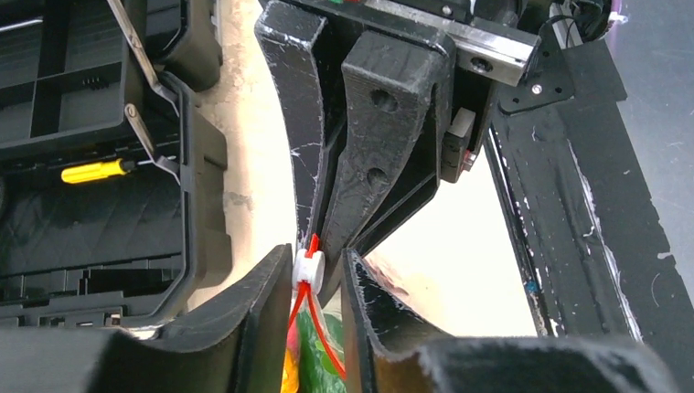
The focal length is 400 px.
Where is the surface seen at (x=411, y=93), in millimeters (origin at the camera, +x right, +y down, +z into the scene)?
(15, -24, 92)

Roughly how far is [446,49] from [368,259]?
12.58 inches

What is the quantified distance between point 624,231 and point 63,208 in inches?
23.85

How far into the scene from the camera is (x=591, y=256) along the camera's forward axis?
358 millimetres

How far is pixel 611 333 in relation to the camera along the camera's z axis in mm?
345

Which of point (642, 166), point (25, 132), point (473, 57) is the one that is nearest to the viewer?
point (473, 57)

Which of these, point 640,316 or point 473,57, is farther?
point 640,316

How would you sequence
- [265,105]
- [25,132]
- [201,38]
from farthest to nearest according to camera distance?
[265,105] > [201,38] > [25,132]

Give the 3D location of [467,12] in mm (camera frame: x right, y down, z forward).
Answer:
(29, -45, 96)

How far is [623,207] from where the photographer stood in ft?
1.176

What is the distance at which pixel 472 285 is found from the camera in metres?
0.377

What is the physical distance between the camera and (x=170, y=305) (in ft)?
1.026

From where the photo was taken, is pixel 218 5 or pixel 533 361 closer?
pixel 533 361

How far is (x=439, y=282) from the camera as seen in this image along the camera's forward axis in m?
0.382

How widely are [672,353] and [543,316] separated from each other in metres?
0.098

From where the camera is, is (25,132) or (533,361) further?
(25,132)

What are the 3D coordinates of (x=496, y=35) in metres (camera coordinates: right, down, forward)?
(0.036, -0.039, 0.096)

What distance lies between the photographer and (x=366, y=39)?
9.7 centimetres

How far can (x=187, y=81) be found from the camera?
1.389ft

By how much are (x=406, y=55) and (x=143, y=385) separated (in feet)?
0.275

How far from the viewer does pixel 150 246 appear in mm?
437

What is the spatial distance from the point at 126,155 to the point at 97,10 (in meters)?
0.168

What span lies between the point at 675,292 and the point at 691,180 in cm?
10.0
